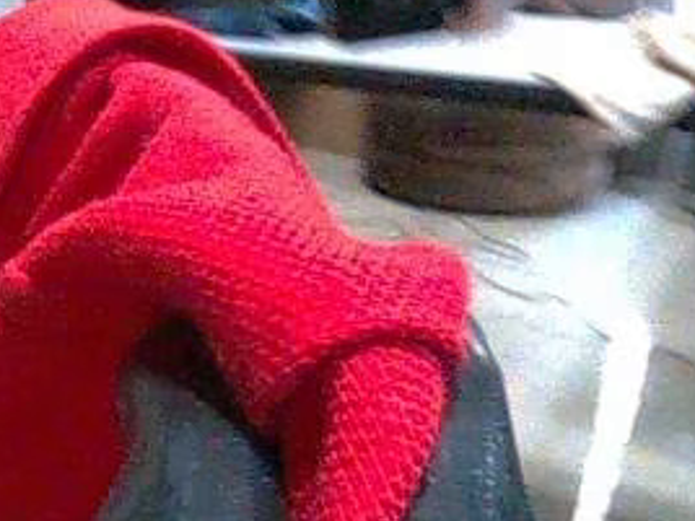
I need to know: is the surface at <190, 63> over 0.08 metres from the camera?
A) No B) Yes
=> B) Yes
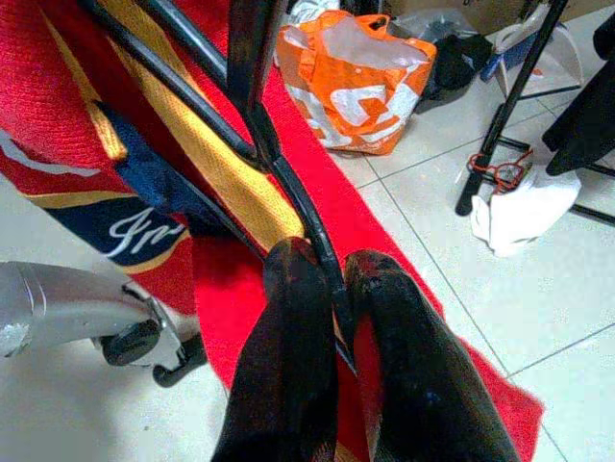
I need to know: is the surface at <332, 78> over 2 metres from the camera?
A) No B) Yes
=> A) No
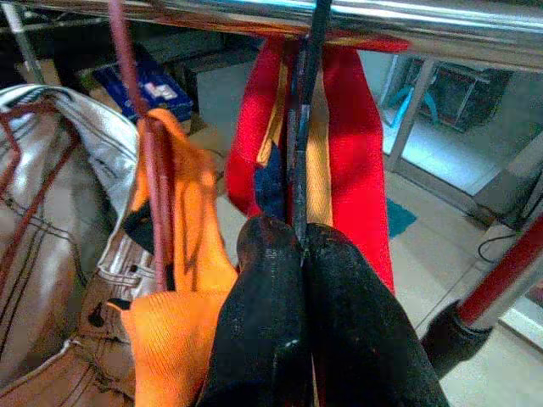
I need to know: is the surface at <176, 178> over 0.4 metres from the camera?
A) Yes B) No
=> B) No
